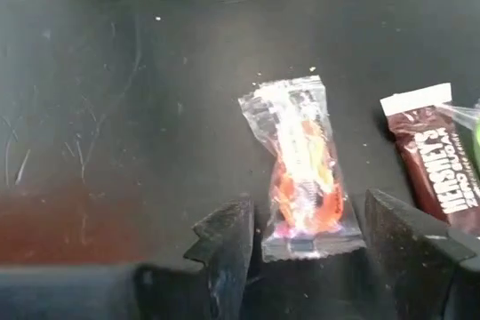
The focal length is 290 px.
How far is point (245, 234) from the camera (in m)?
0.091
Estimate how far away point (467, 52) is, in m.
0.145
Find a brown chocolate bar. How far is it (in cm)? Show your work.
Position in the image: (450, 194)
Opposite edges: (410, 175), (466, 155)
Size in pixels = sqrt((466 - 410)**2 + (175 - 155)**2) = 59 px
Real size ~ 2.3 cm
Depth = focal length * real size / size in pixels = 290 * 2.3 / 59 = 11.3 cm
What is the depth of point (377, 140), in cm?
13.0
